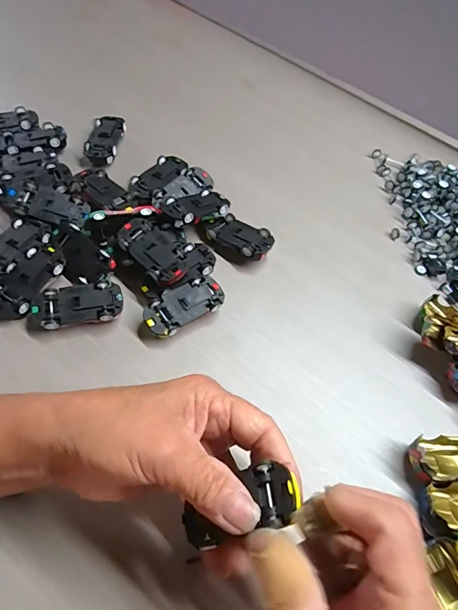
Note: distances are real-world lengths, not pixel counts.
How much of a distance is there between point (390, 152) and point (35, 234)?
0.387m

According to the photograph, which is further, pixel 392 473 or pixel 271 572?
pixel 392 473

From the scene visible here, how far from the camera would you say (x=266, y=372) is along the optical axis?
31.4 cm

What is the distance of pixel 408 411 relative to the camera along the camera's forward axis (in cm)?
30.8

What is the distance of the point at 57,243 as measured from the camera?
1.087 feet

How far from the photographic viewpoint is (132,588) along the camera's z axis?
9.44 inches

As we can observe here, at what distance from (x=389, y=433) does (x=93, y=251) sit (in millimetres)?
263

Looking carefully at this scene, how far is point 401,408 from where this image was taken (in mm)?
308

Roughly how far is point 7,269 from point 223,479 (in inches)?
9.14

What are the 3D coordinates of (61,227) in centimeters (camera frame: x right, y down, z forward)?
(-13.8, -6.4, 33.7)

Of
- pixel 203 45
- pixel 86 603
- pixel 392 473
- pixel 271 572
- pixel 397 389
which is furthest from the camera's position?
pixel 203 45

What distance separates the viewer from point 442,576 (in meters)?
0.249

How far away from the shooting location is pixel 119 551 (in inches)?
9.64

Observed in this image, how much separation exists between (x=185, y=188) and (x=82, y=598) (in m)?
0.315

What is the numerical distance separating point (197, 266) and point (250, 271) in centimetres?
5.2

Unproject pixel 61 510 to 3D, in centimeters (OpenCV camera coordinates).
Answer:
(-10.1, 12.4, 24.7)

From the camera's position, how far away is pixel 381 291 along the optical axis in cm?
37.1

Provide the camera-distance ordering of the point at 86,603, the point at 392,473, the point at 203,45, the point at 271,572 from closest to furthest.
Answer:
the point at 271,572
the point at 86,603
the point at 392,473
the point at 203,45

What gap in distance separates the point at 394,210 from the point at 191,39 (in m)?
0.376

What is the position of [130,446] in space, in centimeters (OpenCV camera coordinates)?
(-4.5, 6.4, 18.5)

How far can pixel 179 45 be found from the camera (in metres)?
0.570

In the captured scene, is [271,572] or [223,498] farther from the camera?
[223,498]

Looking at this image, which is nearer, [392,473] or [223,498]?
[223,498]
